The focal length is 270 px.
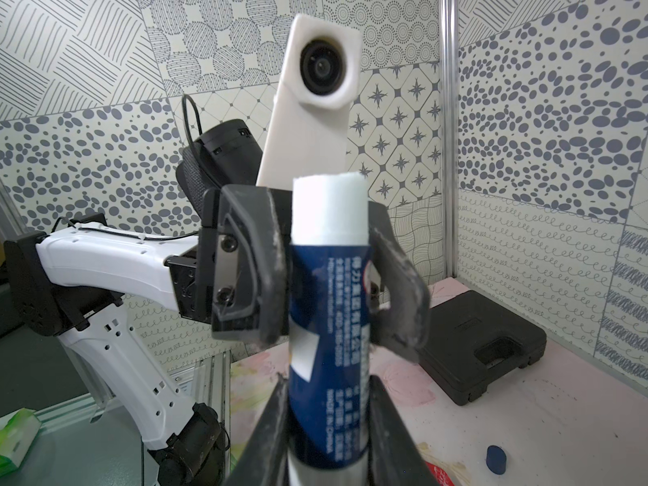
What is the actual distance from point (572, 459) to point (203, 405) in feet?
1.881

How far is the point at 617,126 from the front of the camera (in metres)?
0.441

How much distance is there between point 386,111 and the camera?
699 millimetres

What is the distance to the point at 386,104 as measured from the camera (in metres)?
0.694

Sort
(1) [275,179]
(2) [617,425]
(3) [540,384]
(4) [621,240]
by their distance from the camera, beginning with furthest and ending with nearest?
1. (3) [540,384]
2. (4) [621,240]
3. (2) [617,425]
4. (1) [275,179]

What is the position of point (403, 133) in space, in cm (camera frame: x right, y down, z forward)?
(21.4, -27.7, 73.3)

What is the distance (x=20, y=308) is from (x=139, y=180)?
321mm

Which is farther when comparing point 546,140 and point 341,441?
point 546,140

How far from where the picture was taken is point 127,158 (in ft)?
1.799

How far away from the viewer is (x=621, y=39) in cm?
41.0

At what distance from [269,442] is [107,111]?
26.24 inches

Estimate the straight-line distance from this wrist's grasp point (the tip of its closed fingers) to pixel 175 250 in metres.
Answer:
0.226

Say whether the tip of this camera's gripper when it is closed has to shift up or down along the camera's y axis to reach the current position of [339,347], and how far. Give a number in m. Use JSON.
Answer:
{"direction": "up", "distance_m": 0.024}

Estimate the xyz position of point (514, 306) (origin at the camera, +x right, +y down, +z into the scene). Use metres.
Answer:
(0.504, 0.157, 0.723)

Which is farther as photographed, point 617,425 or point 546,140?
point 546,140

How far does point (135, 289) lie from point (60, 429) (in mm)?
633

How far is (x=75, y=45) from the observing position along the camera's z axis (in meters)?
0.475

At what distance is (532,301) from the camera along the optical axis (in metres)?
0.672

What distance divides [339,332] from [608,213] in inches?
25.78

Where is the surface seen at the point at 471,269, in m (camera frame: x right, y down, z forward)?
(0.453, 0.076, 0.837)

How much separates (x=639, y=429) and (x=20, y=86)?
116.0 centimetres

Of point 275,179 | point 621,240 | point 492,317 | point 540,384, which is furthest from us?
point 492,317

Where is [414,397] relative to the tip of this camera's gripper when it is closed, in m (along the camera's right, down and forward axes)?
(0.179, 0.235, 0.449)

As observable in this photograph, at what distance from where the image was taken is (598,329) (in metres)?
0.546

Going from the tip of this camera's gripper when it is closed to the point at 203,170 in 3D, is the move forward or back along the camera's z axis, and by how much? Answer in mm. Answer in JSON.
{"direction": "forward", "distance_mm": 106}

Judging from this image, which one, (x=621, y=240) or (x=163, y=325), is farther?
(x=163, y=325)

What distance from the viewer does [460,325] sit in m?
0.598
